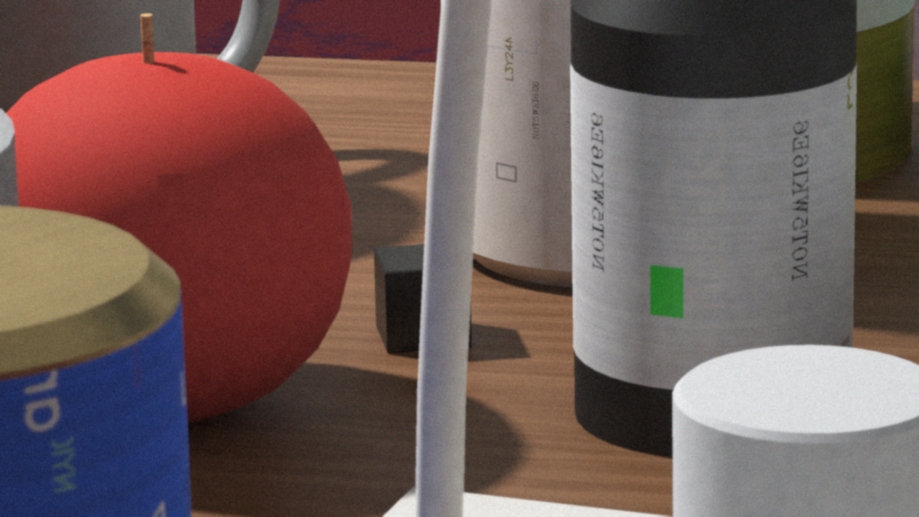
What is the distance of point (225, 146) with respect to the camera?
0.75 m

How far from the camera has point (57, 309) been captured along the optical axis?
46.7 cm

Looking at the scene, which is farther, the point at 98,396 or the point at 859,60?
the point at 859,60

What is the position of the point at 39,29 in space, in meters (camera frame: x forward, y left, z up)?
(0.893, 0.102, 0.056)

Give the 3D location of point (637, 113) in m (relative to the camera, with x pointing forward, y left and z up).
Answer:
(0.744, -0.036, 0.029)

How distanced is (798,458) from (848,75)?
0.439ft

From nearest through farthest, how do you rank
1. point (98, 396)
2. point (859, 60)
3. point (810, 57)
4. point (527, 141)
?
1. point (98, 396)
2. point (810, 57)
3. point (527, 141)
4. point (859, 60)

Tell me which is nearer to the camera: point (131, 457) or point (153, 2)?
point (131, 457)

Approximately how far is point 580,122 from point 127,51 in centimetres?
18.0

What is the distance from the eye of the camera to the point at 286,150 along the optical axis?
762mm

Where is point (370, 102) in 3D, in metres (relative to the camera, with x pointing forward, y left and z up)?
(1.033, 0.025, 0.044)

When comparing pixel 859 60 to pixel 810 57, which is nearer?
pixel 810 57

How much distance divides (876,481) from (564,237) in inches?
8.87

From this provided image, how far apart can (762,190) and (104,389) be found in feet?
0.98

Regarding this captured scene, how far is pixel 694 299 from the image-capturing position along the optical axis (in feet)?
2.46

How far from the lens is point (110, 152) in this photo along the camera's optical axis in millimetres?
749

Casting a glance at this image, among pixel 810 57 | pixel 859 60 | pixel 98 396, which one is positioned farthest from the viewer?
pixel 859 60

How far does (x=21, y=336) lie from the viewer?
0.46 meters

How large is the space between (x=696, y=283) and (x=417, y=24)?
10.263ft

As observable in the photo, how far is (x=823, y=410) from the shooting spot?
0.65 meters

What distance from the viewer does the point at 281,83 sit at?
1054mm

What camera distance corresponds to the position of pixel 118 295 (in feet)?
1.55

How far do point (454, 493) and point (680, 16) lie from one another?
0.20m
